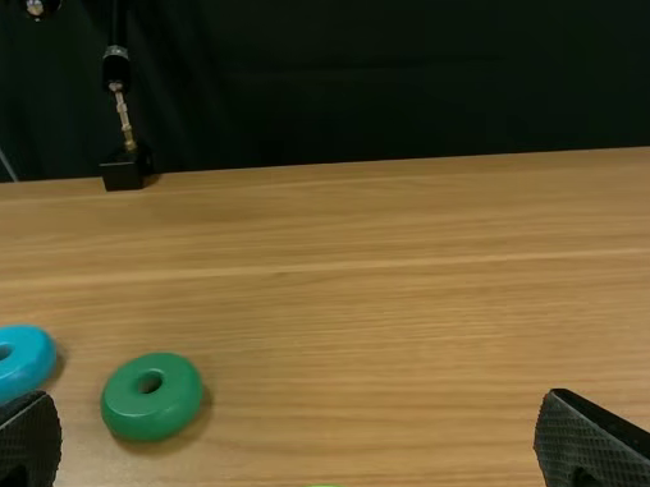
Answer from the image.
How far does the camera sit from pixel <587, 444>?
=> ~8.1 cm
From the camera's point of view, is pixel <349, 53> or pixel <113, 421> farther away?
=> pixel <349, 53>
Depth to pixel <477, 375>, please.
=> ~31.3 cm
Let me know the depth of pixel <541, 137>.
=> ~73.3 cm
